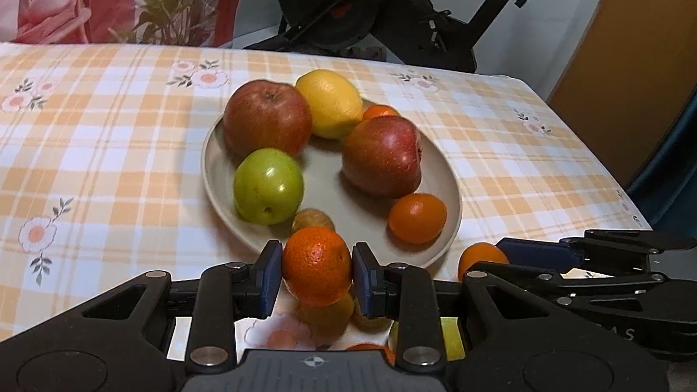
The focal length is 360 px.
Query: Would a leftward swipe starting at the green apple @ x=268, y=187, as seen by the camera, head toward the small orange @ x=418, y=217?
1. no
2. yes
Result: 1
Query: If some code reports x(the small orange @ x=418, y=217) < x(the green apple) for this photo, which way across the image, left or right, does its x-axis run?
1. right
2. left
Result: 2
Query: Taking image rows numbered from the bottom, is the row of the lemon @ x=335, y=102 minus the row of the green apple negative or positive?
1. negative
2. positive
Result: 2
